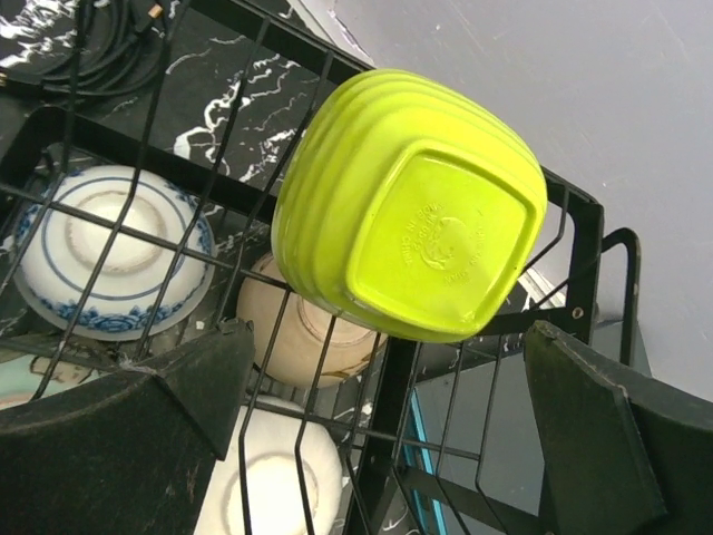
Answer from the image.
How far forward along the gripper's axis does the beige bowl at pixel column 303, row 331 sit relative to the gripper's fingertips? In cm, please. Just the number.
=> 9.1
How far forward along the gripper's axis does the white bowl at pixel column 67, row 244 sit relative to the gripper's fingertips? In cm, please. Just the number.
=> 10.4
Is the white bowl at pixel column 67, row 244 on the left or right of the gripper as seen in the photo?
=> left
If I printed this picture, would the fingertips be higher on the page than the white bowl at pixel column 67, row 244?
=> no
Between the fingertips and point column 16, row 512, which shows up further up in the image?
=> the fingertips
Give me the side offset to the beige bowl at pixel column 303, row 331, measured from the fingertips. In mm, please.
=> left by 61
